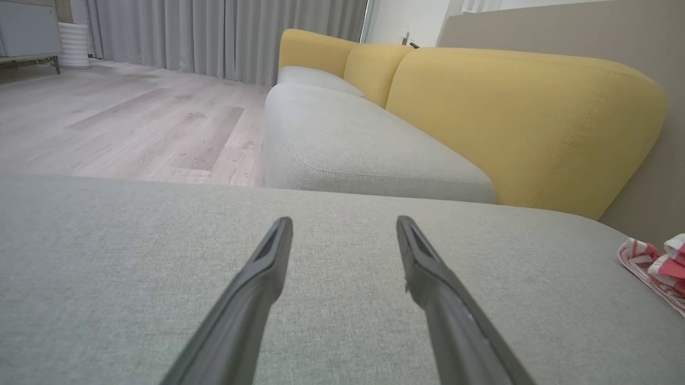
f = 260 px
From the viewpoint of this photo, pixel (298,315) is 174 millimetres away.
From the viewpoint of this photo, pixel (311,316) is 175 millimetres away.
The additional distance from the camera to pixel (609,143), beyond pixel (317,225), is 306 millimetres.
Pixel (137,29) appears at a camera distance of 2663 millimetres.
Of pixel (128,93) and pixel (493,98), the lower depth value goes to pixel (493,98).
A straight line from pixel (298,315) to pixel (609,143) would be 792 millimetres long.
